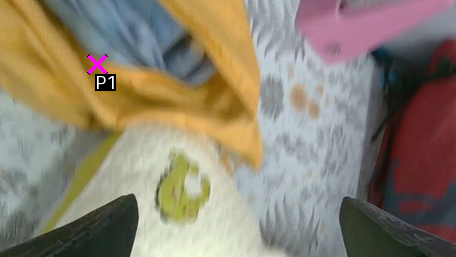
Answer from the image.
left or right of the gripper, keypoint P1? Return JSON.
{"value": "left"}
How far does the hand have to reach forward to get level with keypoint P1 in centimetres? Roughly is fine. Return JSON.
{"value_cm": 17}
